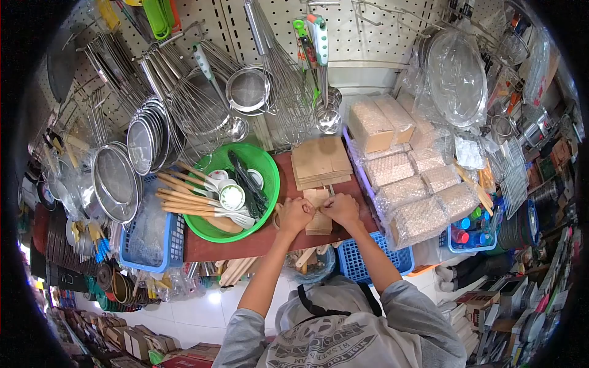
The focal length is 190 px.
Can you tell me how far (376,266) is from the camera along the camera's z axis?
0.407m

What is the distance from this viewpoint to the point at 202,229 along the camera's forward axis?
0.526 m

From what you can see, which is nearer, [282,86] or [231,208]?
[282,86]

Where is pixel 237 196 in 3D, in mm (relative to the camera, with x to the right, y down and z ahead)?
(-216, 36, 610)

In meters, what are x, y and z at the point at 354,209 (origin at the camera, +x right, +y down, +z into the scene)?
(0.138, 0.065, 0.485)

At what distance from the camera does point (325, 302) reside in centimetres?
41.3

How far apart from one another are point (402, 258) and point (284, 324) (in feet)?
2.768

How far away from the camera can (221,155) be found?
24.94 inches

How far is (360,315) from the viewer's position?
1.005 ft

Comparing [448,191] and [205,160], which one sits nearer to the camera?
[448,191]

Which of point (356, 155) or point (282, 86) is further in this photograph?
point (356, 155)

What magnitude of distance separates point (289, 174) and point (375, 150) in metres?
0.349

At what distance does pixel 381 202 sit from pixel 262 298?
0.374 metres

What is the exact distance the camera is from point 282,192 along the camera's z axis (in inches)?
28.69

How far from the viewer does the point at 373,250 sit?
42.1 centimetres

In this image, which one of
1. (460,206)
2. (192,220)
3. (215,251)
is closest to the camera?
(460,206)

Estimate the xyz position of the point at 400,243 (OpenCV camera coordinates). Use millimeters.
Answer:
(228, 133, 379)

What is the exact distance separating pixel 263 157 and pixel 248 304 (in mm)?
450

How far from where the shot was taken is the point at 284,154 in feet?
2.546

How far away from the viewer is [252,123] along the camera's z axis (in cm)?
60.4

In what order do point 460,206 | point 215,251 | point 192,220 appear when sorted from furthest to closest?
point 215,251 > point 192,220 > point 460,206

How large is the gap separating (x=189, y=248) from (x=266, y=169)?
431mm

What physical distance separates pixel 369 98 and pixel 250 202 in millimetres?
514
